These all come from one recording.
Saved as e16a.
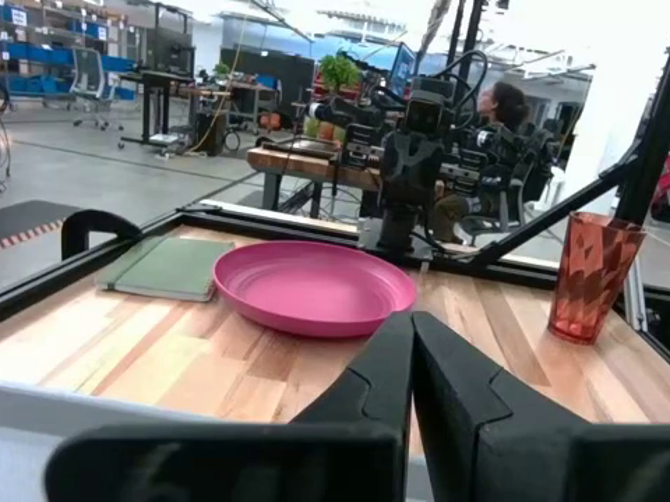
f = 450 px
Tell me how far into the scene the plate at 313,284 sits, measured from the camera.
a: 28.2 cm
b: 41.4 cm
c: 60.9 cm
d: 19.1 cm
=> c
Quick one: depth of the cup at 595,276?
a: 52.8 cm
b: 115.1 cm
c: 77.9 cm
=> a
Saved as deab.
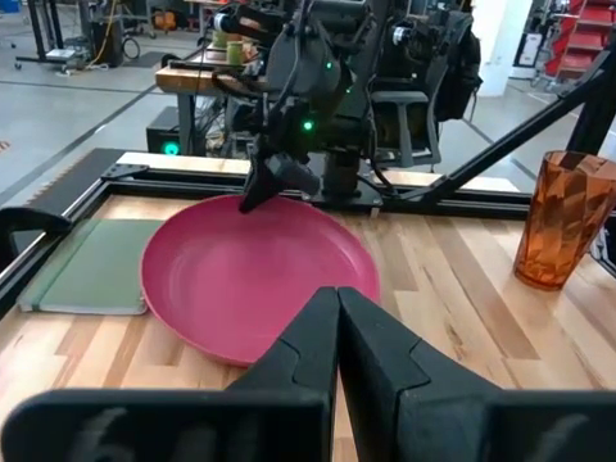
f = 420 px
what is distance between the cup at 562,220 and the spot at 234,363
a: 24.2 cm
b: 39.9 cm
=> b
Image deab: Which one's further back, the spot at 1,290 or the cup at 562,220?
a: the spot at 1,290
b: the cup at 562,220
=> b
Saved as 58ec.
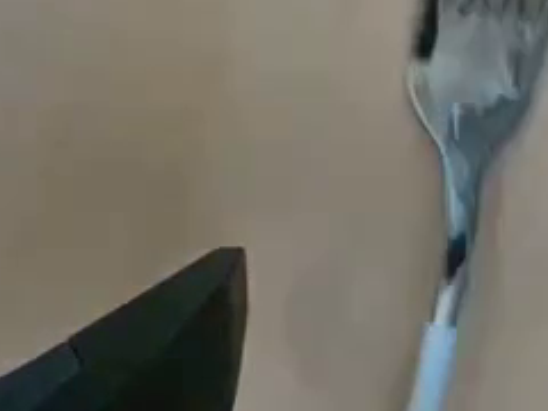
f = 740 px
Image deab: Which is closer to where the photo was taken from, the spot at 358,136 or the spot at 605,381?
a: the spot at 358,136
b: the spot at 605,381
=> b
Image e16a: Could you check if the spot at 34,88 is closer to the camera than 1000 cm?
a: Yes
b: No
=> a
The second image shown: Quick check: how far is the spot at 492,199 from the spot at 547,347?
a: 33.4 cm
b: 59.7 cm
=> a
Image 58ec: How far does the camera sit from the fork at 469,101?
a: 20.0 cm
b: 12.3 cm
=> b
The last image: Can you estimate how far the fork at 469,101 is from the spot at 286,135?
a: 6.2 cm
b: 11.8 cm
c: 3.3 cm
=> c
